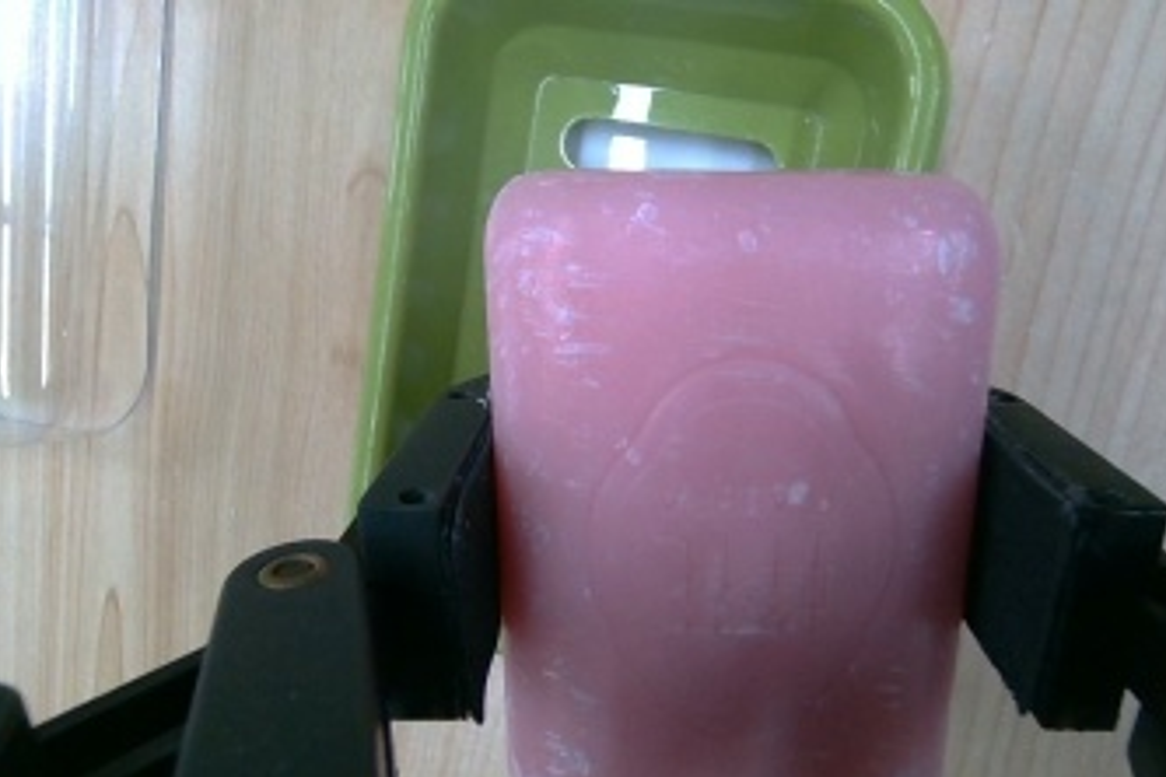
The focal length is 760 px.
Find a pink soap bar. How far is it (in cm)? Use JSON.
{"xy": [744, 316], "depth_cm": 6.6}
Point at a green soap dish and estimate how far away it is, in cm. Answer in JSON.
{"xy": [547, 82], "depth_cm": 15.3}
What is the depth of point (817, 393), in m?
0.07
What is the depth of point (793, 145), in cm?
15.1
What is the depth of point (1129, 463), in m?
0.15
